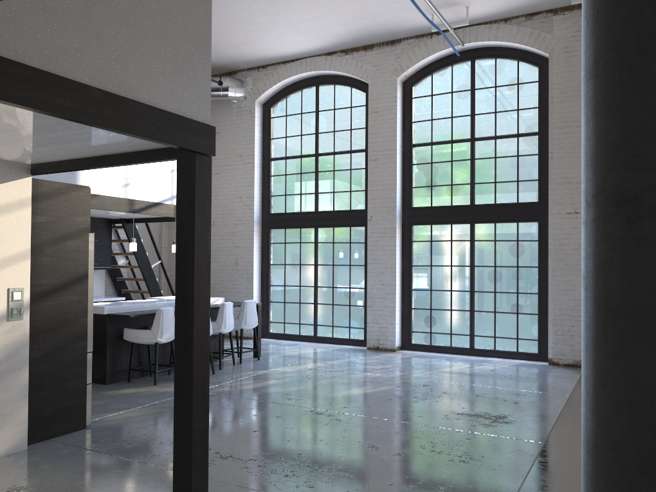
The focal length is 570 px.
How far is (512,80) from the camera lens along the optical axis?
30.6 feet

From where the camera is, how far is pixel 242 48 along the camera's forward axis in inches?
412

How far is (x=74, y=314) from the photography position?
502cm

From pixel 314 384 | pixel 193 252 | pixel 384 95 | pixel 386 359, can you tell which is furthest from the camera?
pixel 384 95

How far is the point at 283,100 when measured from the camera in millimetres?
11460

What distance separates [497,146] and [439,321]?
3.08m

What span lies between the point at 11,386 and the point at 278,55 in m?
8.05

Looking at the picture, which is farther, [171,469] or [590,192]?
[171,469]

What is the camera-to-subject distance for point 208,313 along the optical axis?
3.69m

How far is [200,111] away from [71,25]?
3.16 feet

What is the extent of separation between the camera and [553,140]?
28.5ft

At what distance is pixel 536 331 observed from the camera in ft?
29.6

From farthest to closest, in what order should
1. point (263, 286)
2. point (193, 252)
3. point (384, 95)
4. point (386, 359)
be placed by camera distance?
point (263, 286) → point (384, 95) → point (386, 359) → point (193, 252)

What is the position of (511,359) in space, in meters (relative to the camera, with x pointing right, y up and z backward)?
(2.95, -1.82, -9.12)

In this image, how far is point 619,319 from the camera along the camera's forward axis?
1.47 meters

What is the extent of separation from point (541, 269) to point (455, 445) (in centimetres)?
499

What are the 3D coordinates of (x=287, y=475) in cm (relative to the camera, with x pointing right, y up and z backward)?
(-28, -162, -401)

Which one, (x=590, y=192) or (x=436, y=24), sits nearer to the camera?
(x=590, y=192)

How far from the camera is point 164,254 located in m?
12.3

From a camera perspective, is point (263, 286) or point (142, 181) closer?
point (142, 181)

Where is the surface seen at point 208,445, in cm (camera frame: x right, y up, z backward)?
(-78, -129, -367)

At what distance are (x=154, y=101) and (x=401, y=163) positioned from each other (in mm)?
7195

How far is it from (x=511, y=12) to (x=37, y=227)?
755 centimetres
